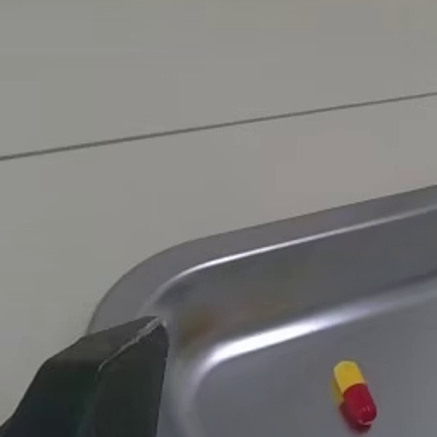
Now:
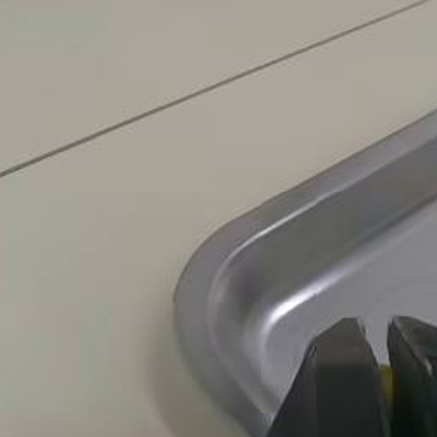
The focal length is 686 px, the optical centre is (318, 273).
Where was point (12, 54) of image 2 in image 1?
[61, 59]
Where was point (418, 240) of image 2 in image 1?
[422, 314]
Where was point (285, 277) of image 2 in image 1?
[246, 314]
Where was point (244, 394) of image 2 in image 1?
hidden
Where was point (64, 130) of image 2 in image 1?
[80, 132]
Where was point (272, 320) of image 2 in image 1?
[216, 358]
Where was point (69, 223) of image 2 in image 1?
[45, 218]
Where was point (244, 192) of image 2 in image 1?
[240, 224]
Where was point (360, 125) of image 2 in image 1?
[391, 184]
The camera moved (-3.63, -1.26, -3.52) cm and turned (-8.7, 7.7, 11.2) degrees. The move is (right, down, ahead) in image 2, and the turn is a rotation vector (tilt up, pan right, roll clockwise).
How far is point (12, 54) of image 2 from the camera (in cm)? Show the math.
In image 1: (61, 59)
Lens distortion: small
With the camera's turn undone = (61, 59) rotated by (8.7, -7.7, -11.2) degrees = (-123, -9)
Parallax in x = -123 - 12 = -135 px
Pixels from centre = -123 - 318 = -441 px
Depth = (focal length * move right - pixels from centre * move ahead) / parallax = (686 * (-3.63) - (-441) * (-3.52)) / (-135) = (-2490.18 - 1552.32) / (-135) = -4042.5 / (-135) = 29.9 cm
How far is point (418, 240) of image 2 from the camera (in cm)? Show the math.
In image 1: (422, 314)
Lens distortion: small
With the camera's turn undone = (422, 314) rotated by (8.7, -7.7, -11.2) degrees = (325, 198)
Parallax in x = 325 - 418 = -93 px
Pixels from centre = 325 - 318 = 7 px
Depth = (focal length * move right - pixels from centre * move ahead) / parallax = (686 * (-3.63) - 7 * (-3.52)) / (-93) = (-2490.18 - (-24.64)) / (-93) = -2465.54 / (-93) = 26.5 cm
